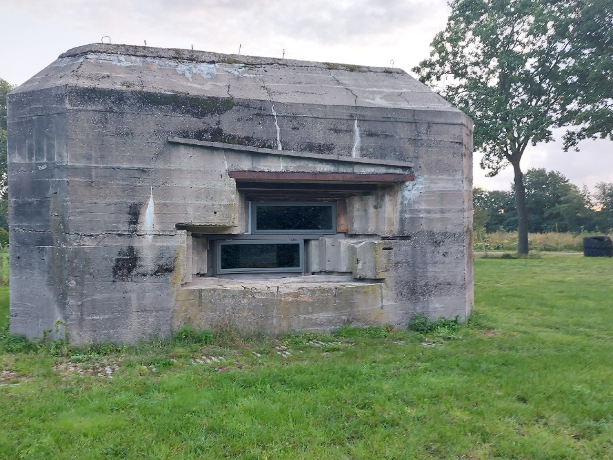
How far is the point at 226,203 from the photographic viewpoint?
18.9ft

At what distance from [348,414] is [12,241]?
15.0 ft

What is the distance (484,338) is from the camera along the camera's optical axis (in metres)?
6.05

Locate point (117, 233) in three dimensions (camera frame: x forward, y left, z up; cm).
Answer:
(539, 223, -4)

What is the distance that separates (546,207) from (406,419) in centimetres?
3812

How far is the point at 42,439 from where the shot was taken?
10.4 feet

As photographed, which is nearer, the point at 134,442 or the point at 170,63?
the point at 134,442

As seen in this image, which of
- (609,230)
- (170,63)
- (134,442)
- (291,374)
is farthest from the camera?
(609,230)

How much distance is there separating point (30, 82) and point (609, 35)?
734 inches

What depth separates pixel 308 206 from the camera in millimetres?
6996

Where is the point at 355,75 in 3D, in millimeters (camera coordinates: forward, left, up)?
(7057, -756, 2386)

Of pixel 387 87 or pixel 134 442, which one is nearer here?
pixel 134 442

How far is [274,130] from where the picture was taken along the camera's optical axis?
5.92m

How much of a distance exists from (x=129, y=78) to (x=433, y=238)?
454 cm

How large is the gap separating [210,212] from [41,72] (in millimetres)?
2958

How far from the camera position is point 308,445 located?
3.19 metres

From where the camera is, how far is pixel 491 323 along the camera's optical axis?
270 inches

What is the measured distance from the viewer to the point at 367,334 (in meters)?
6.04

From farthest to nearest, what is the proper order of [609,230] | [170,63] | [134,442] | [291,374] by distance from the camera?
[609,230] > [170,63] > [291,374] > [134,442]

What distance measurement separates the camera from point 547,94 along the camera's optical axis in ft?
65.4

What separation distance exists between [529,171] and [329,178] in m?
38.3

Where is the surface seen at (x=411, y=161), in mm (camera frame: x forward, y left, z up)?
(6392, -1465, 965)
